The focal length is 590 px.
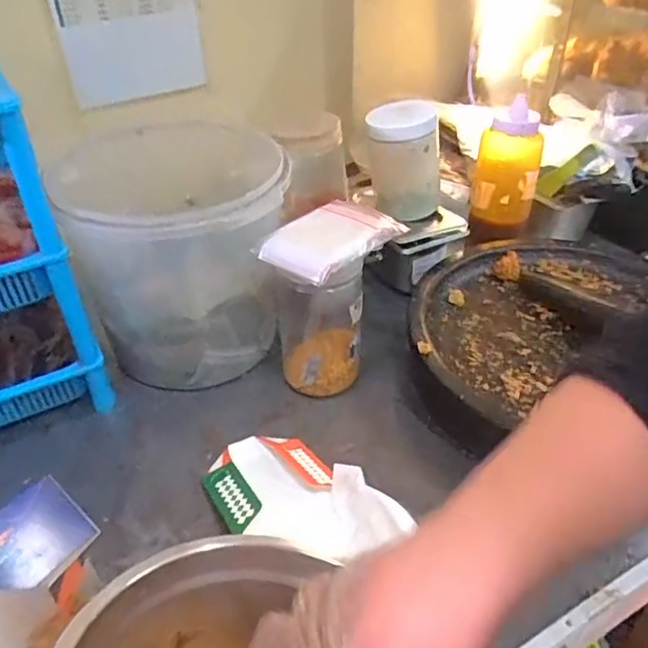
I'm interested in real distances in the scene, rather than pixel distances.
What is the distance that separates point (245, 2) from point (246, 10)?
0.013 metres

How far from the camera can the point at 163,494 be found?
0.578m

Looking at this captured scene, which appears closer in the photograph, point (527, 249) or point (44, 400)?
point (44, 400)

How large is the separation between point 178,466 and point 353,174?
24.27 inches

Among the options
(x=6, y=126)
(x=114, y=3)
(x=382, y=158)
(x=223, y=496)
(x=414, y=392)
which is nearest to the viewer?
(x=6, y=126)

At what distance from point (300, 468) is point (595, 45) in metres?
0.929

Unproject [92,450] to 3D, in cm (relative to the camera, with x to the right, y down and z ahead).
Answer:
(-24.4, 13.4, 62.8)

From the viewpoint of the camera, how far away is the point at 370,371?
0.699 meters

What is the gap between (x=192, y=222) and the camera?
533 mm

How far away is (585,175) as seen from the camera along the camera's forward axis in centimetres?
82.4

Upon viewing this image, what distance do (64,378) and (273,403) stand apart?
22.2 centimetres

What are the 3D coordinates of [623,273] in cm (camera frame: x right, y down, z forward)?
(38.5, -6.5, 76.5)

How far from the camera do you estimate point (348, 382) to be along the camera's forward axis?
2.199 feet

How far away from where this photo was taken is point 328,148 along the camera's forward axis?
727mm

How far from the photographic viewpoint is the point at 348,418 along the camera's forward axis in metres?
0.641

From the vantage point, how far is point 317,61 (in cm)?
108.1

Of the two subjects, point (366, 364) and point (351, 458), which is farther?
point (366, 364)

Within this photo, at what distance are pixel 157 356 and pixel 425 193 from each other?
1.332ft

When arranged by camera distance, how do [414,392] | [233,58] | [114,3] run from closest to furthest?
1. [414,392]
2. [114,3]
3. [233,58]

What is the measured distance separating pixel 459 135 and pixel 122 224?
2.011 feet

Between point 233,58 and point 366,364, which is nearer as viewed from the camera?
point 366,364

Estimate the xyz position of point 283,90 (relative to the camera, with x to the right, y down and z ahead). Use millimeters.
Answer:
(-78, -449, 1143)

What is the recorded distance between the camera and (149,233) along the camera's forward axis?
1.765ft
